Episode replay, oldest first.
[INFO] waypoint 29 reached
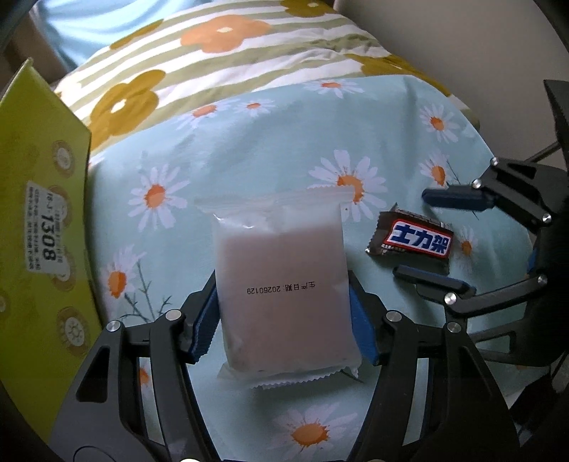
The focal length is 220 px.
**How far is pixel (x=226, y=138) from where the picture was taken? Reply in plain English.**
The range from the camera to pixel (x=226, y=138) is 16.4 centimetres.

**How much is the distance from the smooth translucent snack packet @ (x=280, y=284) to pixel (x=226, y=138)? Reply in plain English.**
A string stretched from the smooth translucent snack packet @ (x=280, y=284) to pixel (x=226, y=138) would measure 12.6 centimetres.

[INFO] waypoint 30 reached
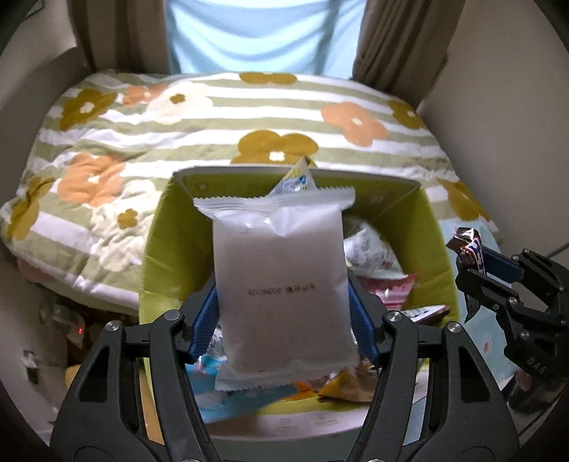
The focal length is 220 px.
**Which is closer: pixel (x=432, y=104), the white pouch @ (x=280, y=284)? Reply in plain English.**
Weighing pixel (x=432, y=104) against the white pouch @ (x=280, y=284) for camera distance, the nearer is the white pouch @ (x=280, y=284).

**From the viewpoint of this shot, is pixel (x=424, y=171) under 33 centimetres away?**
no

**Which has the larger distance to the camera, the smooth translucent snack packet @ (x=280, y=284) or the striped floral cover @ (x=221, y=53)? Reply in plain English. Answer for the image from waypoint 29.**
From the camera's viewpoint, the farther of the smooth translucent snack packet @ (x=280, y=284) and the striped floral cover @ (x=221, y=53) is the striped floral cover.

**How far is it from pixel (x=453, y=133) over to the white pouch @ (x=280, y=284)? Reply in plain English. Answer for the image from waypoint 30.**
The estimated distance from the white pouch @ (x=280, y=284) to pixel (x=453, y=133) is 132.1 centimetres.

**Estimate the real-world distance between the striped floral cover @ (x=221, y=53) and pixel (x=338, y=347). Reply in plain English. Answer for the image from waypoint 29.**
In the real scene, the striped floral cover @ (x=221, y=53) and pixel (x=338, y=347) are separated by 67.0 centimetres, point to point.

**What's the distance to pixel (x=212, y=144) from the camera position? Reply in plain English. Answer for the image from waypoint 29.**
Measured from the camera, pixel (x=212, y=144) is 16.1 centimetres away.

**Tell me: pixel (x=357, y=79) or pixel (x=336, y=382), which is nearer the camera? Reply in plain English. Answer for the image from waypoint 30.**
Comparing pixel (x=357, y=79) and pixel (x=336, y=382), the smaller distance from the camera belongs to pixel (x=336, y=382).

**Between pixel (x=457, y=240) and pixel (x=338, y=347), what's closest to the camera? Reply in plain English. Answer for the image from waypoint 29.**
In the comparison between pixel (x=457, y=240) and pixel (x=338, y=347), the closer to the camera is pixel (x=338, y=347).

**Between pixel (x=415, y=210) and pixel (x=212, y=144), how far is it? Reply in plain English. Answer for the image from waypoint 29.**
The Euclidean distance from pixel (x=212, y=144) to pixel (x=415, y=210) measures 16.9 centimetres.

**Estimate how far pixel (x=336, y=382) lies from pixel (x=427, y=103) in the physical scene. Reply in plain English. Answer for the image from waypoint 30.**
The segment joining pixel (x=427, y=103) and pixel (x=336, y=382) has a length of 150.3 centimetres.

